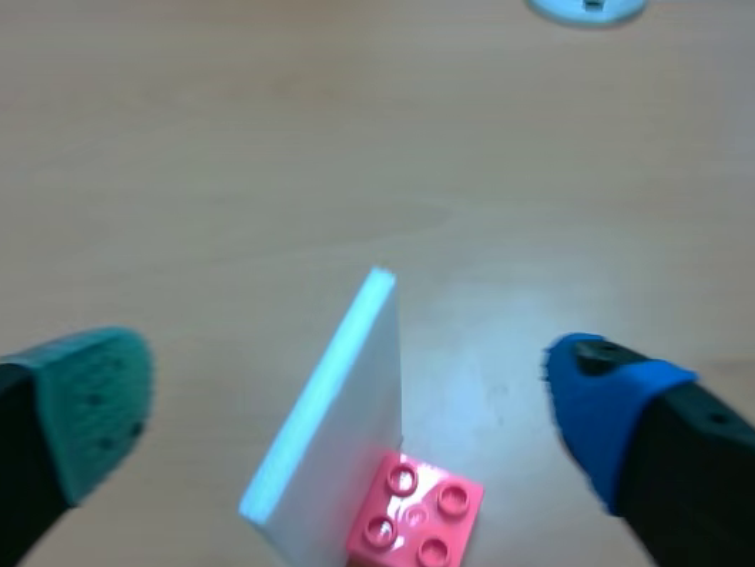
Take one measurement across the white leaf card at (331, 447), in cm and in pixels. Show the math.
True size: about 5.5 cm
Edge pixels: (282, 556), (397, 303)
Size in the image = sqrt((397 - 282)^2 + (556 - 303)^2) = 278 px
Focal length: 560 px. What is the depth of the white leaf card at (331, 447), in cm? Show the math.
Distance = focal length * true size / size in the image = 560 * 5.5 / 278 = 11.1 cm
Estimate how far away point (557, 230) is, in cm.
24.9
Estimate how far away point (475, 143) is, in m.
0.279
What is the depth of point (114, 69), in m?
0.310
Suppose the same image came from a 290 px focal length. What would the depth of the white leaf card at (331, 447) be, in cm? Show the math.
Distance = focal length * true size / size in the image = 290 * 5.5 / 278 = 5.7 cm
